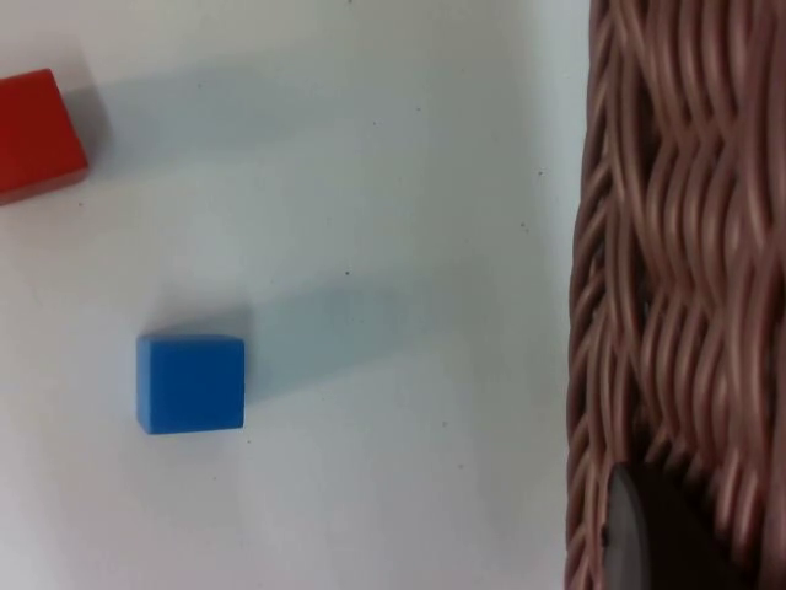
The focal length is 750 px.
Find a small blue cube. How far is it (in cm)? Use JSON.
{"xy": [190, 385], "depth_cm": 23.1}
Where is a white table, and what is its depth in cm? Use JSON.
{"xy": [393, 184], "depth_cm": 29.3}
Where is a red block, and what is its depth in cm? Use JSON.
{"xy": [37, 134], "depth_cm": 21.3}
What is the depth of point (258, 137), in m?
0.270
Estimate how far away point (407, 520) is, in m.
0.294
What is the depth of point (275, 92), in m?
0.273
